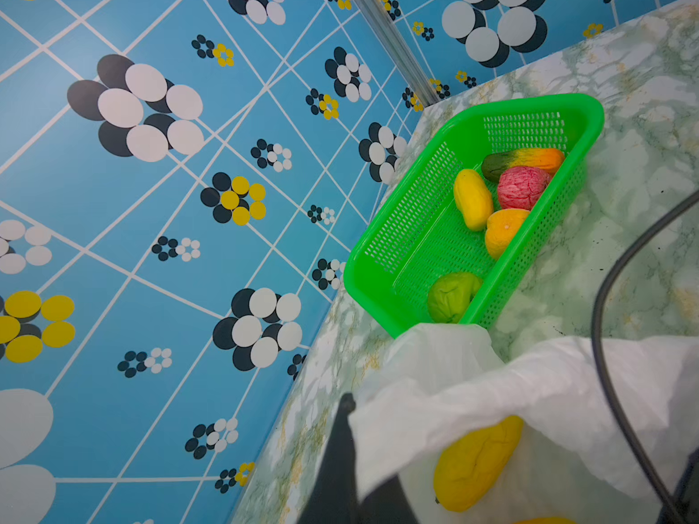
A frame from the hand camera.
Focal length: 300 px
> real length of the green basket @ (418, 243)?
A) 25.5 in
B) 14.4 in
B
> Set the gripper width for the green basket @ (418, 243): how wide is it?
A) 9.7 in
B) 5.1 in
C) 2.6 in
A
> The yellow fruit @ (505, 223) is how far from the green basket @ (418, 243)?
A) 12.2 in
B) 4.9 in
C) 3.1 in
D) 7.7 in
D
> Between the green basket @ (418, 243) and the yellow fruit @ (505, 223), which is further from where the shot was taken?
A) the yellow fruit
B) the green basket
B
